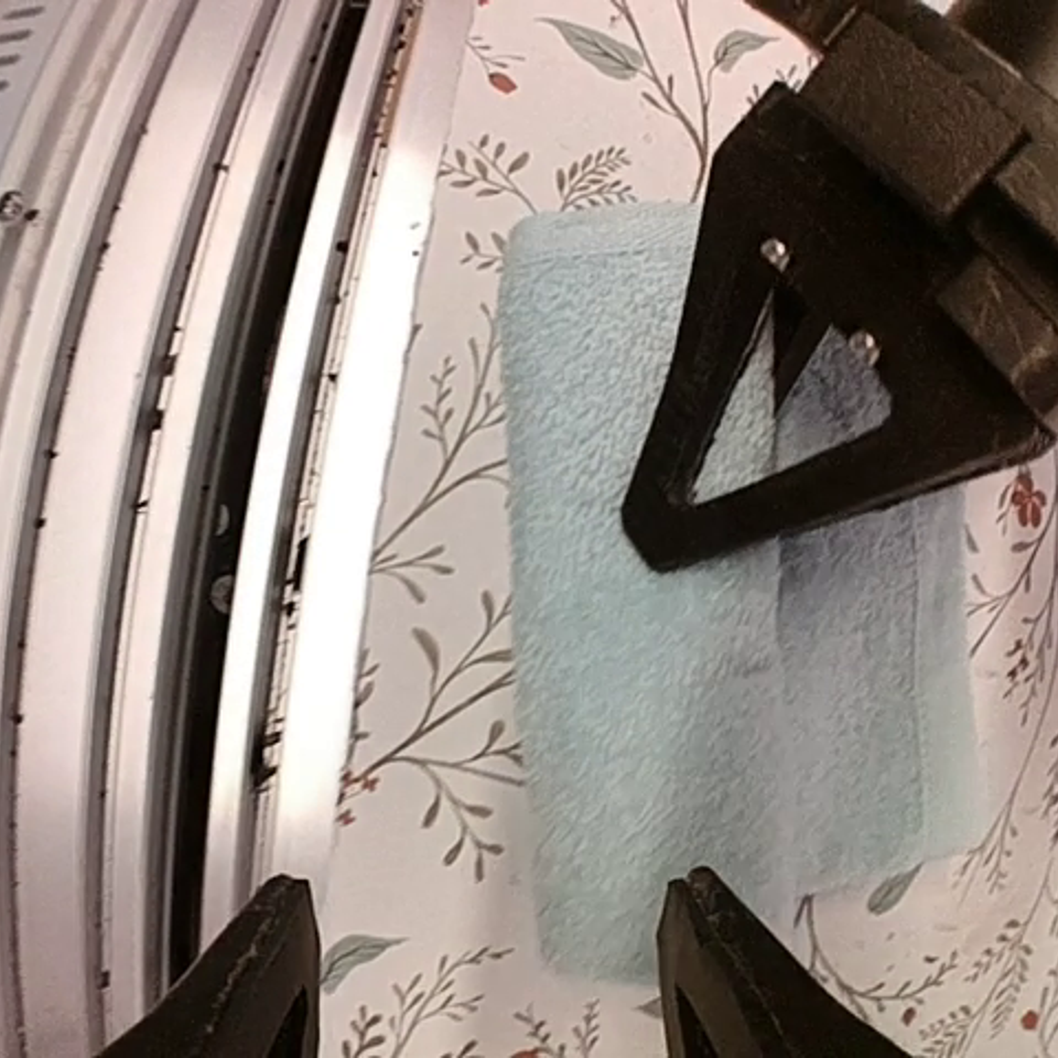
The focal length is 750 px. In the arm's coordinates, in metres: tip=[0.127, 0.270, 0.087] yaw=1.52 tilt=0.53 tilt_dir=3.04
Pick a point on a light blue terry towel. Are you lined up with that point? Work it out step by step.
Light blue terry towel: pixel (752, 715)
Spot straight below the gripper: (478, 774)
Gap right in the image ≈ 0.053 m
Gap up in the image ≈ 0.018 m
Image right, in the arm's axes = (cos(yaw), sin(yaw)) = (cos(1.52), sin(1.52)) = (0.051, 0.999)
Image up, in the arm's axes = (-sin(yaw), cos(yaw)) = (-0.999, 0.051)
Move = gap right × image right + gap up × image up = 0.053 × (0.051, 0.999) + 0.018 × (-0.999, 0.051) = (-0.015, 0.054) m
Goal = tip + move = (0.127, 0.270) + (-0.015, 0.054) = (0.112, 0.324) m
Length of the move = √((-0.015)² + 0.054²) = 0.056 m
Lined up (within 0.02 m)? 0.056 ≥ 0.02, so no
